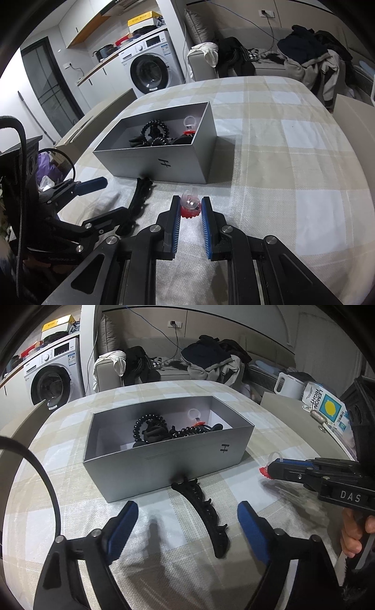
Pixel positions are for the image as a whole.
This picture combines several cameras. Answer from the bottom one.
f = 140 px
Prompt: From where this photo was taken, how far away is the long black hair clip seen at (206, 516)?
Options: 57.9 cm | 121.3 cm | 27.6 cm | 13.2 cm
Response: 13.2 cm

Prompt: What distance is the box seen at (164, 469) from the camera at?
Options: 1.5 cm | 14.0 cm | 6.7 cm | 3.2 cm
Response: 14.0 cm

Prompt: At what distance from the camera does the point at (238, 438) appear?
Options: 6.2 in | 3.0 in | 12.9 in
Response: 6.2 in

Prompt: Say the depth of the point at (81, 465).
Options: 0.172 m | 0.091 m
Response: 0.172 m

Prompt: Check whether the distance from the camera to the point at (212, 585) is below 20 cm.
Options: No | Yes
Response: Yes

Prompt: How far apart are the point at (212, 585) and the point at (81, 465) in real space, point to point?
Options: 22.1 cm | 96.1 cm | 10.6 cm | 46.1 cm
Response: 22.1 cm

